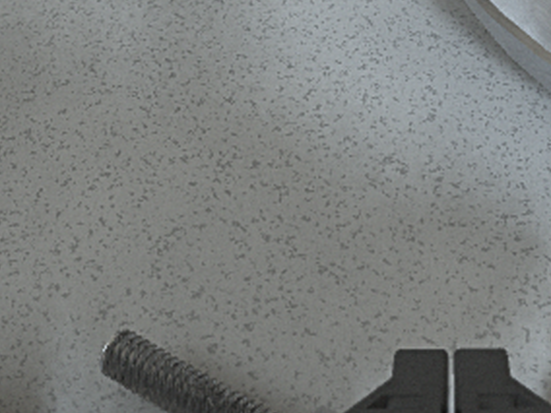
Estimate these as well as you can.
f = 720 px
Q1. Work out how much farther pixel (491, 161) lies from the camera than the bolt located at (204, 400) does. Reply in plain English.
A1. I'd say 4.4 centimetres.

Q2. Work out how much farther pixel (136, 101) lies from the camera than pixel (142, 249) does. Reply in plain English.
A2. I'd say 2.5 centimetres.

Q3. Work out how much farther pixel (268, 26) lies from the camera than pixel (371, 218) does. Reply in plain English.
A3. I'd say 3.8 centimetres.

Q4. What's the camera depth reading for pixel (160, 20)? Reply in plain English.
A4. Roughly 19.7 centimetres from the viewpoint.

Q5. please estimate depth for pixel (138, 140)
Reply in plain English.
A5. Approximately 17.1 centimetres.

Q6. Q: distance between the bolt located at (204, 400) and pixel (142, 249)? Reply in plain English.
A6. Around 4.5 centimetres, point to point.

